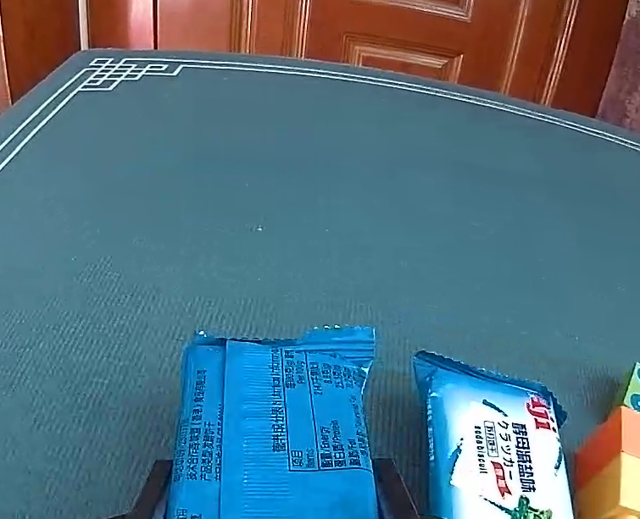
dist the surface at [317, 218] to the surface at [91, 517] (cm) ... 16.9
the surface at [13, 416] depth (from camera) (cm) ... 14.8
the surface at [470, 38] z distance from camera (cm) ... 75.0
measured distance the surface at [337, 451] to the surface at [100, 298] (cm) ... 13.1
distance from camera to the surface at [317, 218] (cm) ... 25.2
